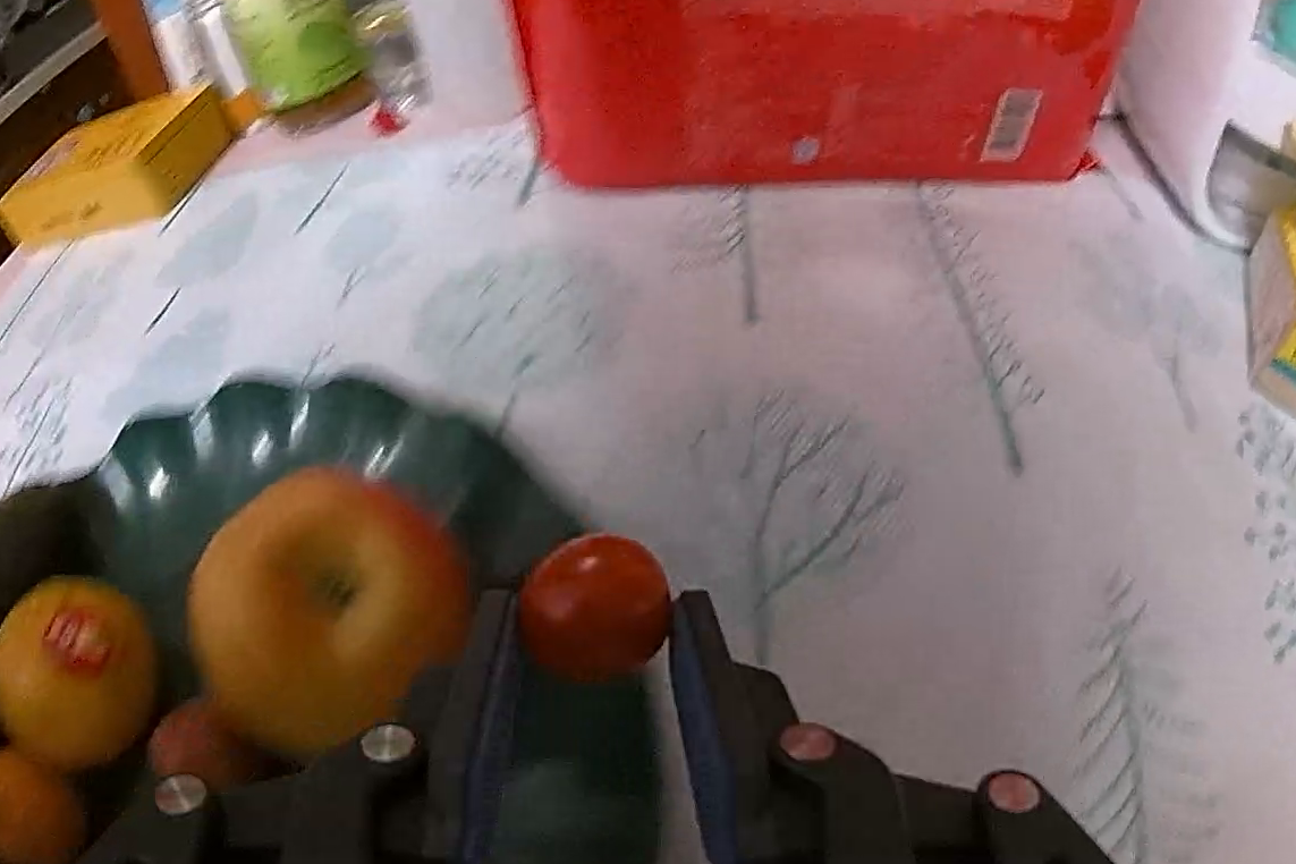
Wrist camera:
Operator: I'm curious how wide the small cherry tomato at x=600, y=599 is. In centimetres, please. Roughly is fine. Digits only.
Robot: 3
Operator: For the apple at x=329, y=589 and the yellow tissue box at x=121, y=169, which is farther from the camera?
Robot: yellow tissue box
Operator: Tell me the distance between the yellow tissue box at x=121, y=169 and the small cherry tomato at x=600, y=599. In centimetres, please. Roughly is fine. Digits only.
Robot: 41
